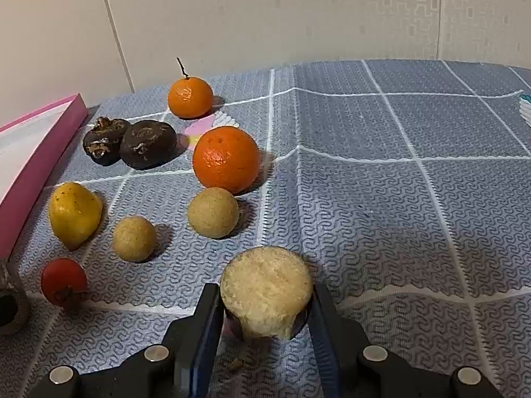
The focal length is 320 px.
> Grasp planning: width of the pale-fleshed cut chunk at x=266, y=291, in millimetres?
33 mm
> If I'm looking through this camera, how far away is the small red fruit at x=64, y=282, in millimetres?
131 mm
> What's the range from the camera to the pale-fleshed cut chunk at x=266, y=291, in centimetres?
10.8 cm
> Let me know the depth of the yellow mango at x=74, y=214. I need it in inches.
6.6 in
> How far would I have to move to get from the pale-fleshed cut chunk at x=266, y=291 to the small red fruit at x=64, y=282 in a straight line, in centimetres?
10.0 cm
